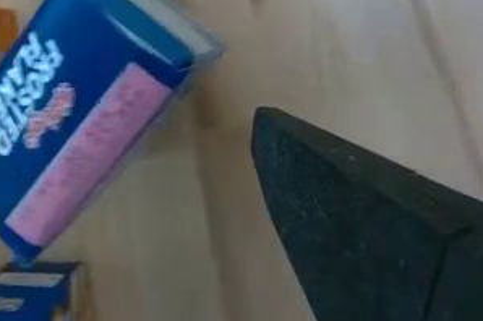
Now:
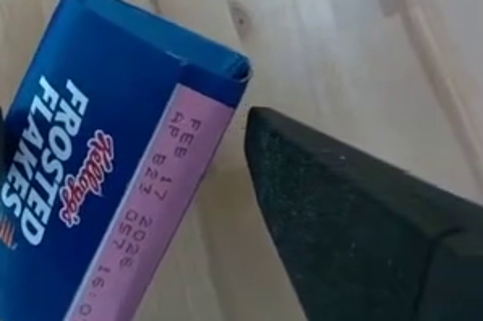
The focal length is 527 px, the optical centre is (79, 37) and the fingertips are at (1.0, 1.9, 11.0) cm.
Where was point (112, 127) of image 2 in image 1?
[77, 82]
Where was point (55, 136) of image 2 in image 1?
[32, 80]
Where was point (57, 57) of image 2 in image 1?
[47, 23]
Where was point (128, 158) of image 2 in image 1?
[83, 108]
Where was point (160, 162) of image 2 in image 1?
[105, 117]
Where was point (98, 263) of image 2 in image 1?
[44, 179]
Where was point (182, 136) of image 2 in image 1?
[125, 102]
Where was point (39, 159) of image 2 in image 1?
[17, 94]
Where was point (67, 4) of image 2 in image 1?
out of view
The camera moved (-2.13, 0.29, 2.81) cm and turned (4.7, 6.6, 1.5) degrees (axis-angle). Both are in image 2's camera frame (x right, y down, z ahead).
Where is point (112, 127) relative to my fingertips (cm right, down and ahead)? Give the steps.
Same point in image 1: (77, 82)
Lens distortion: small
With the camera's turn undone = (77, 82) rotated by (-4.7, -6.6, -1.5) degrees = (17, 127)
Parallax in x = 17 - 112 = -95 px
Pixels from centre = 17 - 79 = -62 px
Depth = (focal length × move right - pixels from centre × move ahead) / parallax = (527 × (-2.13) - (-62) × 2.81) / (-95) = (-1122.51 - (-174.22)) / (-95) = -948.29 / (-95) = 10.0 cm
Right of the camera = (x - centre x) × depth / focal length = (112 - 79) × 10.0 / 527 = 0.6 cm
Down from the camera = (y - centre y) × depth / focal length = (127 - 37) × 10.0 / 527 = 1.7 cm
Offset = (right, down, depth) - fingertips = (0.6, 1.7, 10.0) - (1.0, 1.9, 11.0) = (-0.4, -0.2, -1.0) cm
Is that point where the fingertips would close? yes
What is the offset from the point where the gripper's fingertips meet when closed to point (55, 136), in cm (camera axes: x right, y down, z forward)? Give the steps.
Same point in image 1: (32, 80)
Lens distortion: small
With the camera's turn undone = (32, 80) rotated by (-4.7, -6.6, -1.5) degrees = (-29, 127)
Parallax in x = -29 - 55 = -84 px
Pixels from centre = -29 - 79 = -108 px
Depth = (focal length × move right - pixels from centre × move ahead) / parallax = (527 × (-2.13) - (-108) × 2.81) / (-84) = (-1122.51 - (-303.48)) / (-84) = -819.03 / (-84) = 9.8 cm
Right of the camera = (x - centre x) × depth / focal length = (55 - 79) × 9.8 / 527 = -0.4 cm
Down from the camera = (y - centre y) × depth / focal length = (136 - 37) × 9.8 / 527 = 1.8 cm
Offset = (right, down, depth) - fingertips = (-0.4, 1.8, 9.8) - (1.0, 1.9, 11.0) = (-1.4, -0.1, -1.2) cm
Is that point where the fingertips would close? yes
